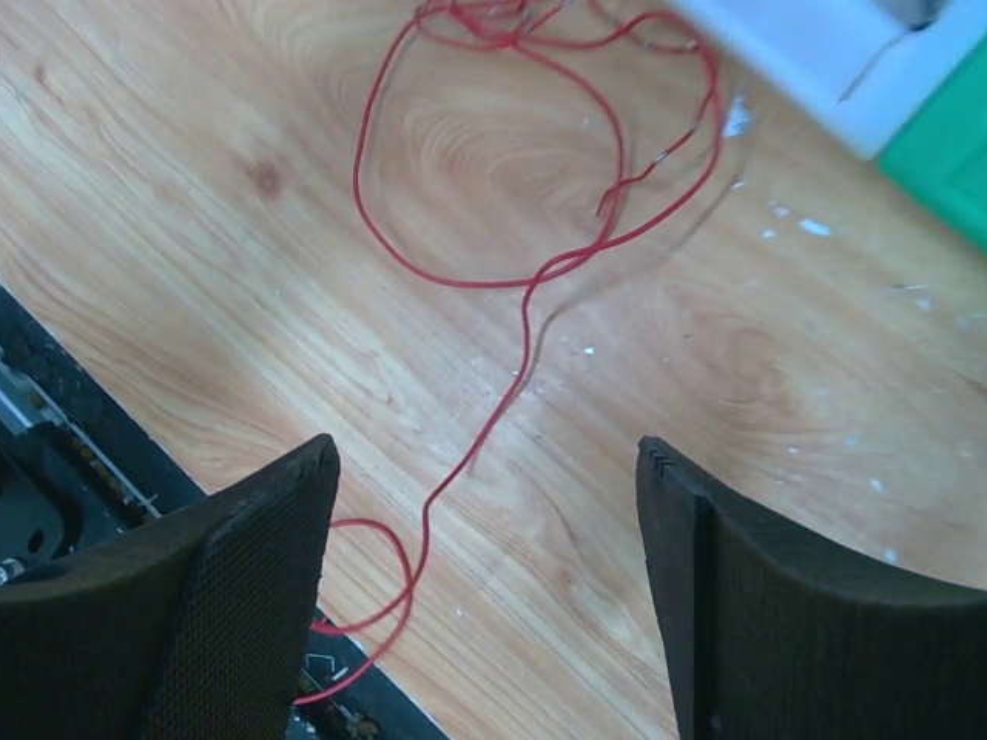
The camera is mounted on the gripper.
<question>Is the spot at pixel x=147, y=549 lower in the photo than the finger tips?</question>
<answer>Yes.</answer>
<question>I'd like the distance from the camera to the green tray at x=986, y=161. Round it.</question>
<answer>15 centimeters.</answer>
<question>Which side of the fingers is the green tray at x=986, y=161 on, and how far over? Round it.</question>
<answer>Right 12 centimeters.</answer>
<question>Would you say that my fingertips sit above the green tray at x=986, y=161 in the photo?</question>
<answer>No.</answer>
